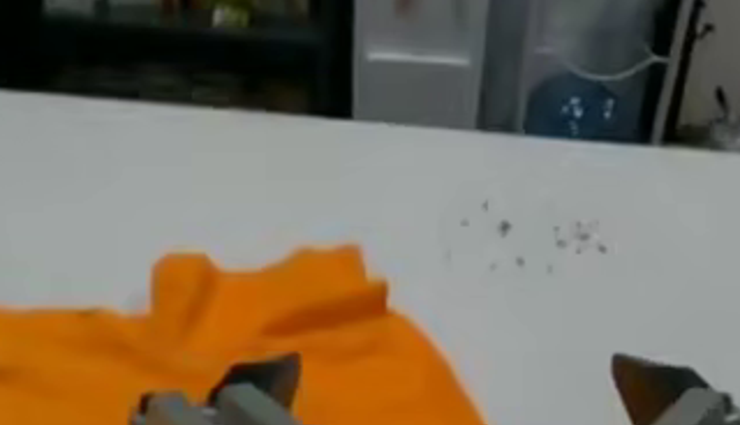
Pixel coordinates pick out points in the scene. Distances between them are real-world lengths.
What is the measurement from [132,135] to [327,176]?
175 millimetres

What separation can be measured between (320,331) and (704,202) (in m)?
0.327

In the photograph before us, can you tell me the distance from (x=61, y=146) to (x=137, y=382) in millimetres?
286

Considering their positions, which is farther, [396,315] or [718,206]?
[718,206]

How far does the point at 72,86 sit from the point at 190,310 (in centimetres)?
180.8

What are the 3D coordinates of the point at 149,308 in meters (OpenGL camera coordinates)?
(-0.129, -0.056, -0.457)

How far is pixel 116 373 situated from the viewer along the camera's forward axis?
16.22 inches

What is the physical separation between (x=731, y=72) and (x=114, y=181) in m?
1.892

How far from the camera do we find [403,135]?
651 mm

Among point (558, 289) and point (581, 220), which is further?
point (581, 220)

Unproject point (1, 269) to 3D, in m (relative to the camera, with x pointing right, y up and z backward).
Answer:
(-0.228, -0.035, -0.488)

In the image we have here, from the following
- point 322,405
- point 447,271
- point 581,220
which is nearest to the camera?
point 322,405

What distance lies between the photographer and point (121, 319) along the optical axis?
0.444 m

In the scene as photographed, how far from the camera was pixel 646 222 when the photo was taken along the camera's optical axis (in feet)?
1.799

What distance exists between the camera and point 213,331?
436mm

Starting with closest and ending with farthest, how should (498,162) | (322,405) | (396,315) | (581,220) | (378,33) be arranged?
(322,405), (396,315), (581,220), (498,162), (378,33)

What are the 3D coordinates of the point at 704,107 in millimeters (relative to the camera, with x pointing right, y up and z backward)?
(925, 291, -2040)

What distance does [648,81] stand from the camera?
1740 mm

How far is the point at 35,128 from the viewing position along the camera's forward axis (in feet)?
2.122

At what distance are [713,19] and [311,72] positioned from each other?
109.1 cm

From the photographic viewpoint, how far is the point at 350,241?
52.2 centimetres

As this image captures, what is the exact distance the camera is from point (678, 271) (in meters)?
0.500

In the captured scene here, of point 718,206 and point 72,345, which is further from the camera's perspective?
point 718,206
